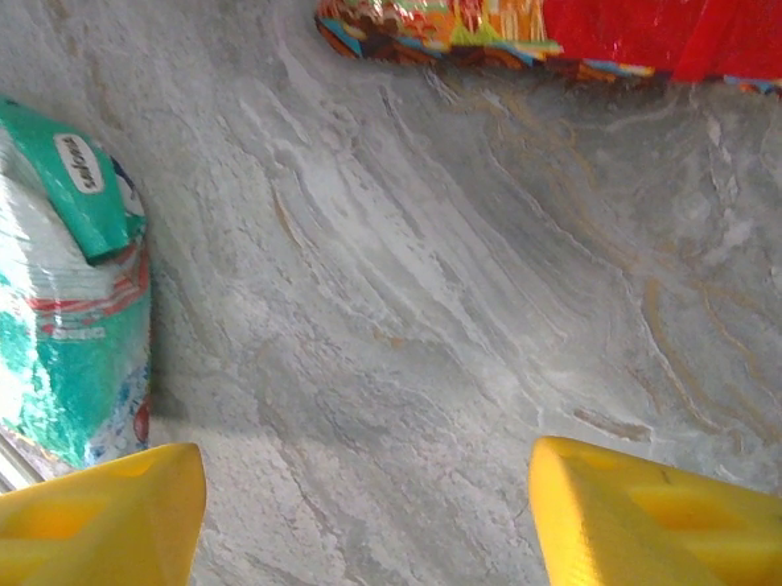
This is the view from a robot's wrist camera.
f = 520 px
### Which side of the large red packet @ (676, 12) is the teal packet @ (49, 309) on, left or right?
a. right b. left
b.

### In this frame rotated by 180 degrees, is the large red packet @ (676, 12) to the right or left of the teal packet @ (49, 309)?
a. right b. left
b.

